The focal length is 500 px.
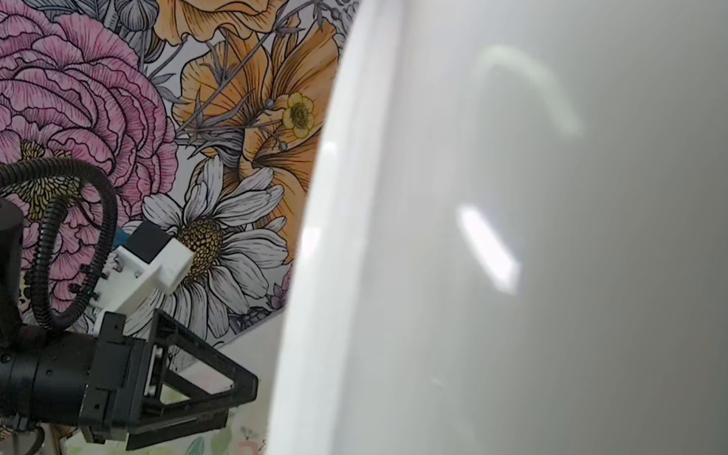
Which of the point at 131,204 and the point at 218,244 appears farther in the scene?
the point at 218,244

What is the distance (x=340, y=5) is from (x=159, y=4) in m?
0.276

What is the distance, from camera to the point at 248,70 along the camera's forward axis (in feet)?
2.316

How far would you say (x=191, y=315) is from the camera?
0.753 metres

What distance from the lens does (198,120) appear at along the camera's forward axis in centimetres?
68.0

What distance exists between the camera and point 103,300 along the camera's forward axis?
326 mm

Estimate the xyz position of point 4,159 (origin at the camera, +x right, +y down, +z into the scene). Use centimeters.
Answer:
(-42.9, -7.6, 54.4)

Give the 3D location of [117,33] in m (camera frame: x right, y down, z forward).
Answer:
(-0.305, -0.221, 0.586)

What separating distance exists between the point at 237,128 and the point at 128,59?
0.172 m

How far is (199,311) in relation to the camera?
76.1 cm

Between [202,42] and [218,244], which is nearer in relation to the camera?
[202,42]

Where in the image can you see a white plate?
(525, 250)

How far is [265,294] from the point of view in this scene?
0.831 metres

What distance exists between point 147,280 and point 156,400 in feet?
0.301

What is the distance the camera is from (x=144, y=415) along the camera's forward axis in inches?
10.40

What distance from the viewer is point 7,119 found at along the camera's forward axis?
1.756ft

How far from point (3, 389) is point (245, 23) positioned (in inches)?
21.66
